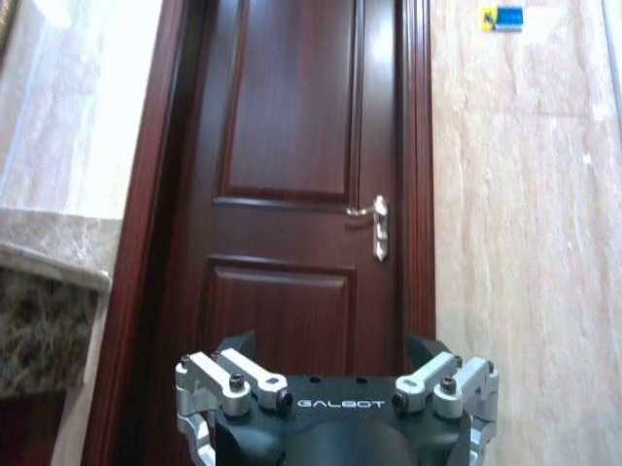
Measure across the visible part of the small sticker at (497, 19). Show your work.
Real span ≈ 11.8 cm
Endpoints: (482, 19), (523, 19)
Span in the image = 523 - 482 = 41 px
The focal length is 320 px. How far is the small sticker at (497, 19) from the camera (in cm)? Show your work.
Distance = focal length * real span / span in the image = 320 * 11.8 / 41 = 92.1 cm
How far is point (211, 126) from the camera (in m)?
1.016
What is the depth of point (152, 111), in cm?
89.6
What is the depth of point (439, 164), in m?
0.850
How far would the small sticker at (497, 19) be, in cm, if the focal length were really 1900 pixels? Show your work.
Distance = focal length * real span / span in the image = 1900 * 11.8 / 41 = 546.8 cm
